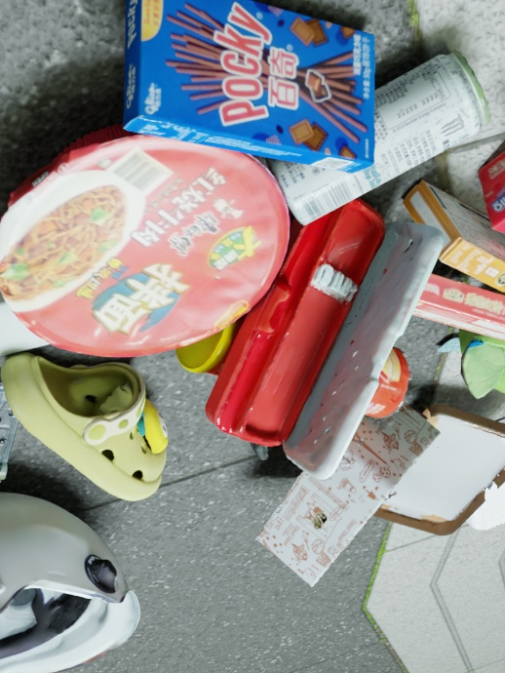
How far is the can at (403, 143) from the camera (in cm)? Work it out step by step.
Edges: (283, 193), (480, 83)
Actual size across the line of sight ≈ 15.2 cm
Apparent size = √((480 - 283)² + (193 - 83)²) = 226 px
Focal length ≈ 890 px
Depth = focal length × actual size / apparent size = 890 × 15.2 / 226 = 59.9 cm
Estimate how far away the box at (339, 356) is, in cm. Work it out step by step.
Edges: (372, 209), (255, 444)
Actual size across the line of sight ≈ 19.2 cm
Apparent size = √((372 - 255)² + (444 - 209)²) = 263 px
Depth = focal length × actual size / apparent size = 890 × 19.2 / 263 = 65.0 cm
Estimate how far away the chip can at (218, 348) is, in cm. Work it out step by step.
Edges: (175, 351), (407, 387)
Actual size across the line of sight ≈ 19.9 cm
Apparent size = √((407 - 175)² + (387 - 351)²) = 235 px
Depth = focal length × actual size / apparent size = 890 × 19.9 / 235 = 75.4 cm
